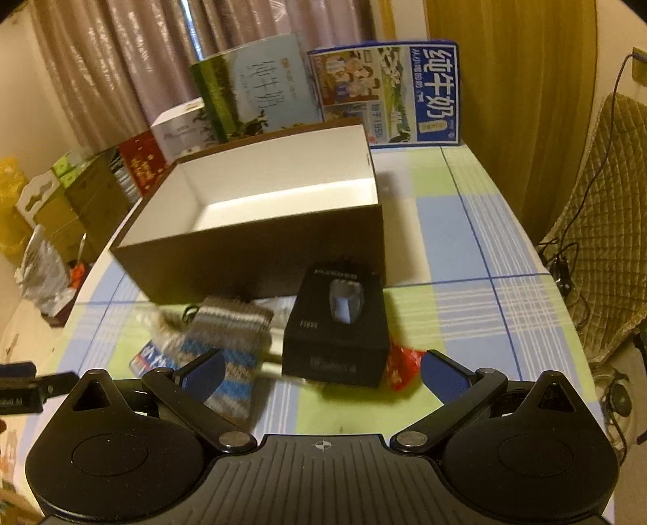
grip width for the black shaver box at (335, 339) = 7.7 centimetres
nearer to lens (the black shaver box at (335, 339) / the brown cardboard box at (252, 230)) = the black shaver box
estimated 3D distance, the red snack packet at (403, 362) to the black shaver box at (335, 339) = 8.1 centimetres
